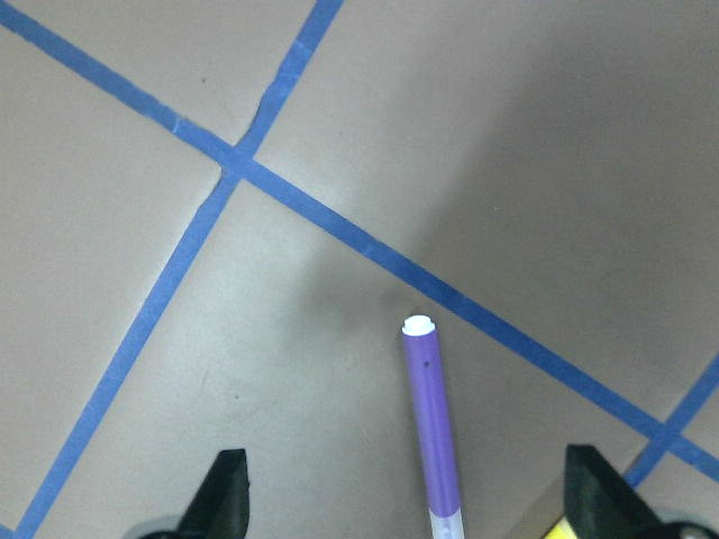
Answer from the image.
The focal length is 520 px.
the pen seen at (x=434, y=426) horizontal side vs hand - Right.
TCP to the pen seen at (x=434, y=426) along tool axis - 0.083 m.
